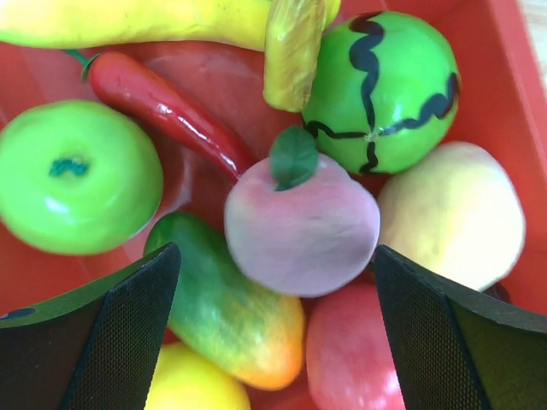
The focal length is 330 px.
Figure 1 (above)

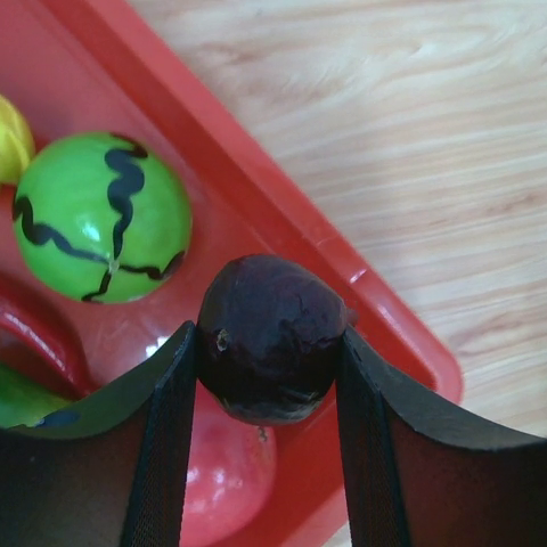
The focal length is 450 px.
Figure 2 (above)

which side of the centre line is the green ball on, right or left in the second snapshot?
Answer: Left.
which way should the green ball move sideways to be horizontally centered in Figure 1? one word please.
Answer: Left.
